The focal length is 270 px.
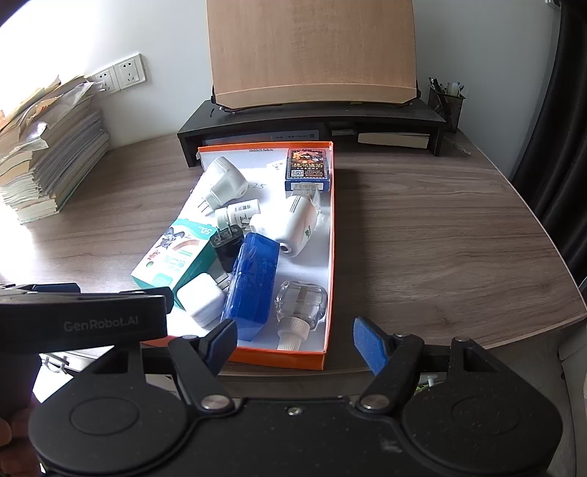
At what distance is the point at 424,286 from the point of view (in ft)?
0.93

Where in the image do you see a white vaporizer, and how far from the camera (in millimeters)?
[293, 226], 285 millimeters

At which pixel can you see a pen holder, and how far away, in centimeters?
(444, 100), 48.7 centimeters

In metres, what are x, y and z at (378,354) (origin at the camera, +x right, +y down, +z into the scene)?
(0.032, 0.038, 0.098)

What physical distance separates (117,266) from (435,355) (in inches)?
15.52

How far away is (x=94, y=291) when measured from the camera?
0.31 meters

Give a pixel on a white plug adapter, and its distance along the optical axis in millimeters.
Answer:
[222, 183], 361 millimeters

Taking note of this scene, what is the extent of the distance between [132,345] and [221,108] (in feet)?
1.61

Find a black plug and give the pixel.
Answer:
[227, 245]

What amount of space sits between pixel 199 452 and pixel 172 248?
290 mm

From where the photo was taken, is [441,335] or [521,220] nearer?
[441,335]

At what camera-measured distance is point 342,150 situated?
48.0cm

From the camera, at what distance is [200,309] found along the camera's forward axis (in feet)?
0.82

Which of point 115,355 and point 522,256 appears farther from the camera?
point 522,256

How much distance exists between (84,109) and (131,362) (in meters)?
0.81

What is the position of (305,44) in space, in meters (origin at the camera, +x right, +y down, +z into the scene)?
(0.018, -0.388, 0.389)

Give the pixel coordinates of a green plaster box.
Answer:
(173,256)

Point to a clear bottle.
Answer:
(301, 303)

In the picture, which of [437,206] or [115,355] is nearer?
[115,355]

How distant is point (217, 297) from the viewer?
0.26 meters

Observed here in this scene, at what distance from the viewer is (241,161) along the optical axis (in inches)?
17.37

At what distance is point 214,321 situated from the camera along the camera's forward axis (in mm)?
267

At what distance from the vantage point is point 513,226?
1.089 ft
